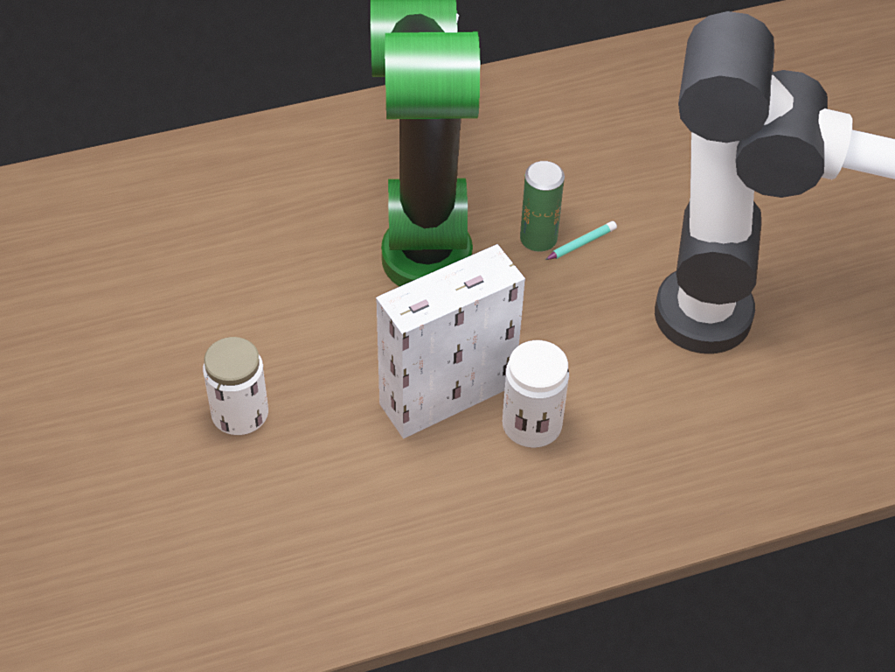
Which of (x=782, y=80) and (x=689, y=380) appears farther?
(x=689, y=380)

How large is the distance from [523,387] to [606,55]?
2.495 ft

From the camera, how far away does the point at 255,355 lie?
1854 mm

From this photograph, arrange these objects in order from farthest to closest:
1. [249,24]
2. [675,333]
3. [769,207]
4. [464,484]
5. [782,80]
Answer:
[249,24]
[769,207]
[675,333]
[464,484]
[782,80]

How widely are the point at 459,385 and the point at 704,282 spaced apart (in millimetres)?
337

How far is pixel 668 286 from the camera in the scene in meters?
2.045

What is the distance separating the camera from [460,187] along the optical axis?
2.003m

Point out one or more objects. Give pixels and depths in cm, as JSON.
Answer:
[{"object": "box", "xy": [447, 339], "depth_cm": 181.7}]

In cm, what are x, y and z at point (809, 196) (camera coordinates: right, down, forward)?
(52.6, -20.3, 220.0)

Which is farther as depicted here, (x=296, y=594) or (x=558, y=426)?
(x=558, y=426)

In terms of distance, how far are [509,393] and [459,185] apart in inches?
12.23

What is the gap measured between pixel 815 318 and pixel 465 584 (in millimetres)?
631

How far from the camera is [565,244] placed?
83.48 inches

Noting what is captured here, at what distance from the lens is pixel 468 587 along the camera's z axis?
5.904ft

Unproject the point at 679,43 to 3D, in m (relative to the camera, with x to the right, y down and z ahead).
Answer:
(0.368, -0.463, 2.399)

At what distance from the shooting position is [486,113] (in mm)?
2294

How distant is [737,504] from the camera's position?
1.877 metres

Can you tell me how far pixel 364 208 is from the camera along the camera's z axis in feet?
7.119
